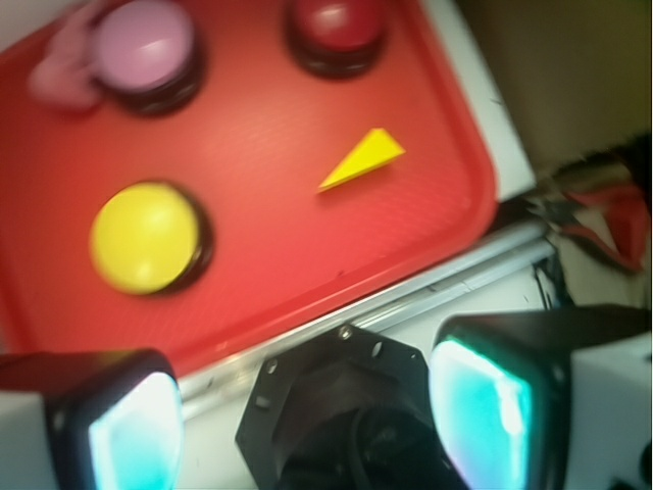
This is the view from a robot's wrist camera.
(1) Say the depth of the black mount at (337, 409).
A. 98 millimetres
B. 753 millimetres
C. 194 millimetres
D. 382 millimetres
Solution: C.
(2) depth of the wedge at (362, 161)
A. 245 millimetres
B. 164 millimetres
Solution: A.
(3) please estimate depth for the yellow button at (142, 236)
A. 110 millimetres
B. 471 millimetres
C. 975 millimetres
D. 228 millimetres
Solution: D.
(4) What is the depth value of the surface at (596, 207)?
A. 262 millimetres
B. 929 millimetres
C. 493 millimetres
Solution: A.
(5) Measure how far the black mount at (337, 409) and the surface at (607, 41) are from each other.
A. 642 millimetres
B. 134 millimetres
C. 293 millimetres
D. 1405 millimetres
Solution: C.
(6) How much extra distance from the camera does the surface at (47, 145) have compared with the surface at (607, 41)?
A. 131 millimetres
B. 64 millimetres
Solution: B.
(7) What's the camera's distance to the surface at (298, 138)?
A. 521 millimetres
B. 272 millimetres
Solution: B.
